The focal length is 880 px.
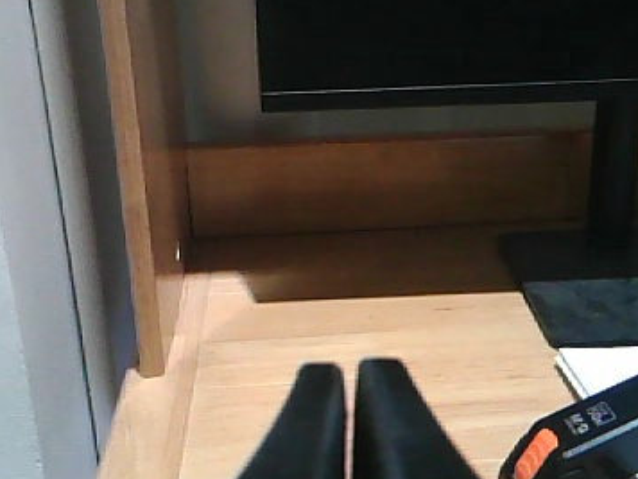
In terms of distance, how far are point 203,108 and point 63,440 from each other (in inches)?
11.46

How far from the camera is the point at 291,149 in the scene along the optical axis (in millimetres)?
739

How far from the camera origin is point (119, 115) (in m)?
0.498

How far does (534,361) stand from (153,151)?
0.276m

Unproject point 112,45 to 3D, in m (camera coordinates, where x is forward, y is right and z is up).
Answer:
(0.482, -0.113, 0.105)

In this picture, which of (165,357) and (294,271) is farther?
(294,271)

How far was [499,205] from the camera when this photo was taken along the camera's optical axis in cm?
76.5

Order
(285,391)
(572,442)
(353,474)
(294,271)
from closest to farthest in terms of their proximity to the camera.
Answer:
(353,474) → (572,442) → (285,391) → (294,271)

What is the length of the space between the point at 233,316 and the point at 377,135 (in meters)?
0.212

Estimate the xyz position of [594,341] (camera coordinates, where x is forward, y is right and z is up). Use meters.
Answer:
(0.575, 0.178, -0.066)

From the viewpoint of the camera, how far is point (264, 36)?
540mm

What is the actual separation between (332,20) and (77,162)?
230mm

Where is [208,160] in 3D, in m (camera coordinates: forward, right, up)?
(0.740, -0.093, 0.066)

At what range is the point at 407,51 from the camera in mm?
548

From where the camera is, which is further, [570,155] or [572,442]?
[570,155]

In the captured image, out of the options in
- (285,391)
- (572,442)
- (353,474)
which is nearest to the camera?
(353,474)

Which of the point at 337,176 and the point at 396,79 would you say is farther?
the point at 337,176

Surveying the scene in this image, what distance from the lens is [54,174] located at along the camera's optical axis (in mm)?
616

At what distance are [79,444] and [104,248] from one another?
146 millimetres

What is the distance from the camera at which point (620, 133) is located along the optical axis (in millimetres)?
661

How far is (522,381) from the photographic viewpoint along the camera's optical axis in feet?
1.794

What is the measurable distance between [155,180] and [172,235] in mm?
81

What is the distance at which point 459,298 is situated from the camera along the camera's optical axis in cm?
64.8
